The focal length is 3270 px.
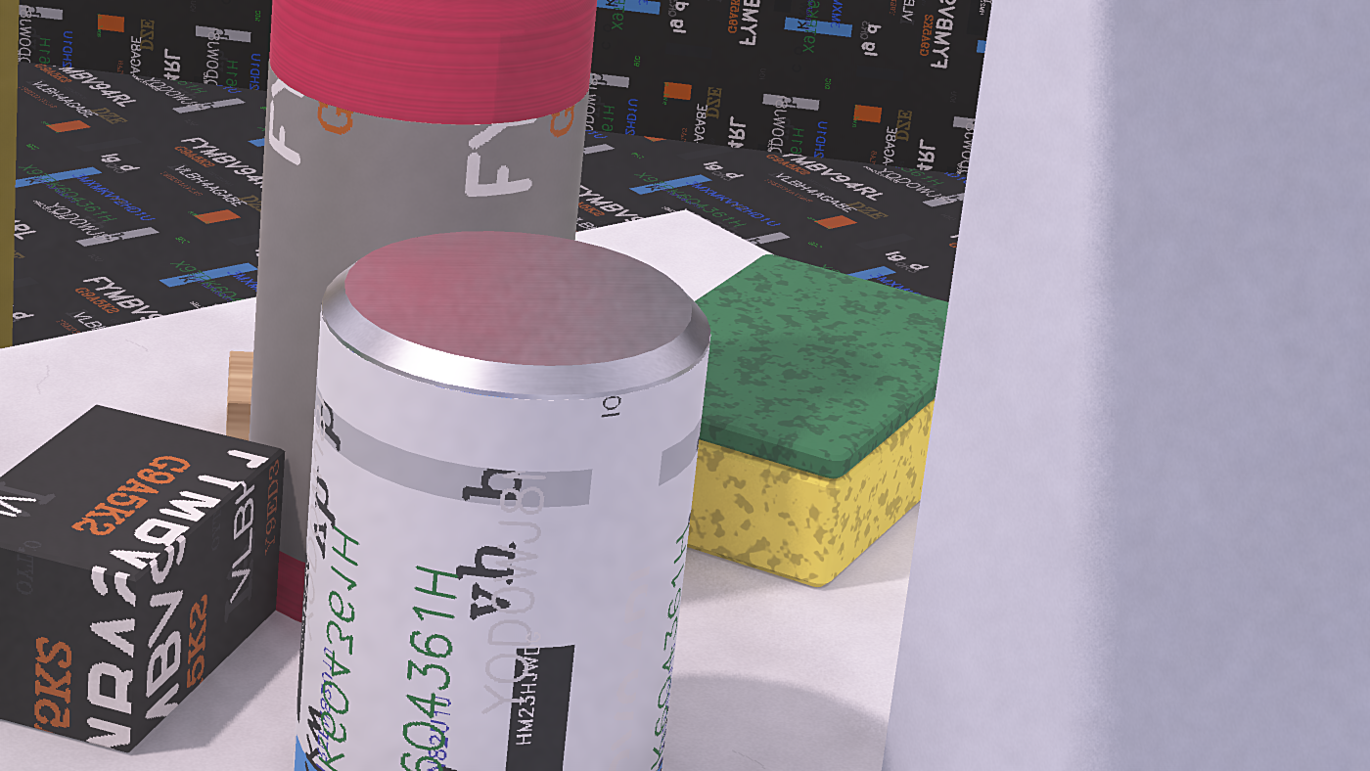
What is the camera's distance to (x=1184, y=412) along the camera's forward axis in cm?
55.8

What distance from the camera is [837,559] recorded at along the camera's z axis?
0.763 meters

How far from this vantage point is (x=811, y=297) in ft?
2.746

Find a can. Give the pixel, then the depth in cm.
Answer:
(497, 508), 59.6 cm

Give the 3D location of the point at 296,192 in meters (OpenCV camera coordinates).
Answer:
(-0.082, -0.041, 0.688)

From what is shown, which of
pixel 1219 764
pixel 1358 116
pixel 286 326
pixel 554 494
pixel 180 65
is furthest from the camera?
pixel 180 65

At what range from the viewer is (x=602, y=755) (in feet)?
2.058

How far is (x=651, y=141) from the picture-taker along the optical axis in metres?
3.260

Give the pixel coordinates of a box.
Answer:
(130, 570)

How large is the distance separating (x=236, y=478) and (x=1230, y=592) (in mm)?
235

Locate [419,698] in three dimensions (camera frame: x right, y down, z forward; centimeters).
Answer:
(-5.0, 5.9, 61.4)

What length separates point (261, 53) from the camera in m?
3.267

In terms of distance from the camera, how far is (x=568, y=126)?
0.691 m

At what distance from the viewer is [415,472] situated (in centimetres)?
59.7

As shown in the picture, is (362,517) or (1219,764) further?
(362,517)

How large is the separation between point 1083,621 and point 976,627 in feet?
0.116

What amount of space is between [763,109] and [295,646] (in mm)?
2565

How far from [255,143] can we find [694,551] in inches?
95.12

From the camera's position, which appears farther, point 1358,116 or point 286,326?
point 286,326
